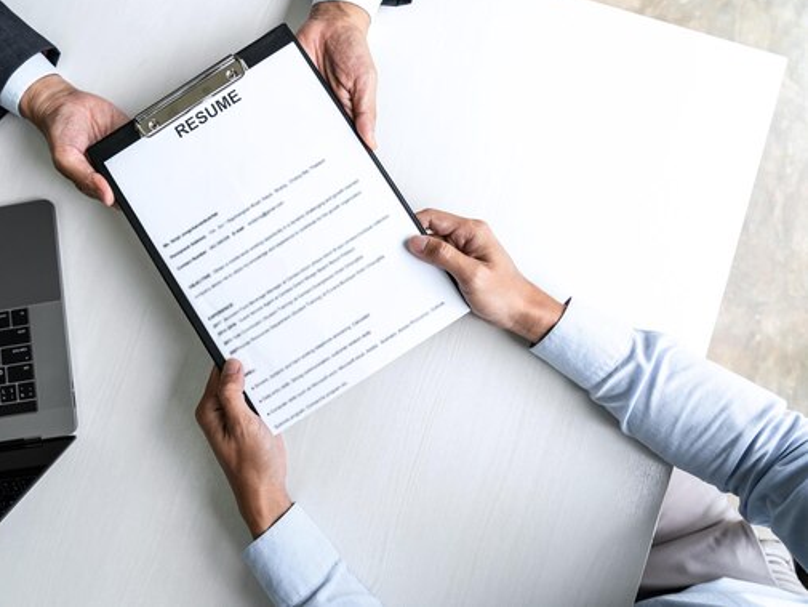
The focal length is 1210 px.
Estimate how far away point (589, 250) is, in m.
1.060
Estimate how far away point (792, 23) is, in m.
1.622
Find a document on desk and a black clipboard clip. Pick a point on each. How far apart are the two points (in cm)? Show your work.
Document on desk: pixel (279, 234), depth ≈ 102.6 cm
Black clipboard clip: pixel (189, 96), depth ≈ 102.7 cm
Gap in the image plane ≈ 13.9 cm
Depth gap = 102.7 - 102.6 = 0.1 cm
Total distance = √(gap in the image plane² + depth gap²) = √(13.9² + 0.1²) = 13.9 cm
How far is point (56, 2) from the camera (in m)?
1.124
